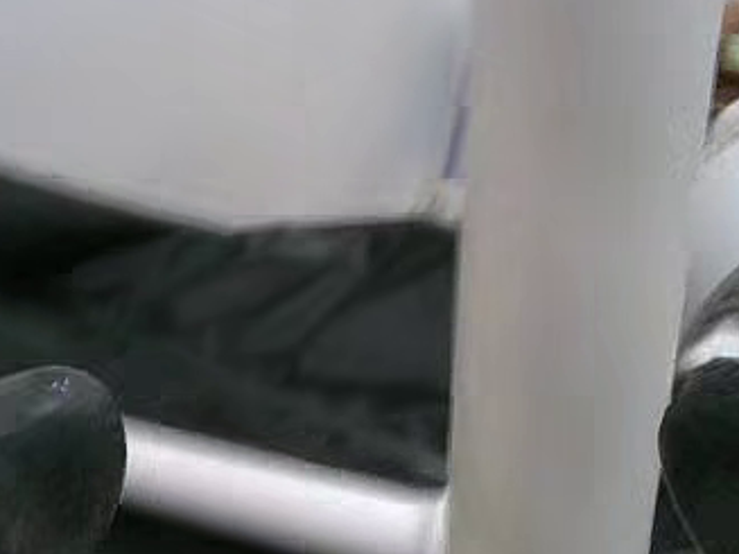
Depth to pixel 661,161, please. Report lengths in inches.

4.9 inches

Camera distance of pixel 731,550? Report lengths in inches.

3.3 inches

How far into the scene is pixel 642,383, counting from the camera? Report lengths in inches.

5.0 inches

Is pixel 699,487 more in the foreground than pixel 667,211? True or false?

true

the camera and pixel 559,503 less than 10 inches apart? True or false?

true

How much distance separates the camera from pixel 672,256? Report lengths in inches.

5.0 inches

Can you measure pixel 559,503 to pixel 731,550? Report lengths in inches.

1.9 inches

